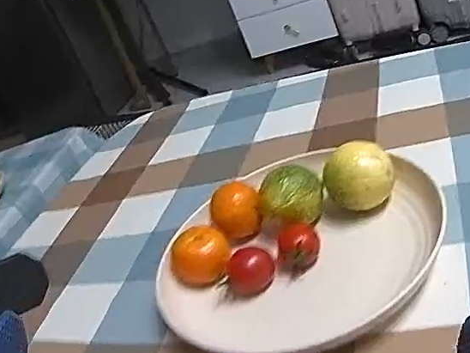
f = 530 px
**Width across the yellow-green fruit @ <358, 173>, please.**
Close to 1.9 inches.

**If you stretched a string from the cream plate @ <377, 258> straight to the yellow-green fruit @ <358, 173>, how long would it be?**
Roughly 2.3 inches in a straight line.

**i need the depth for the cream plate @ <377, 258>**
Roughly 12.8 inches from the viewpoint.

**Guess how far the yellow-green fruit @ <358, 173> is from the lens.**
The yellow-green fruit @ <358, 173> sits about 13.6 inches away.

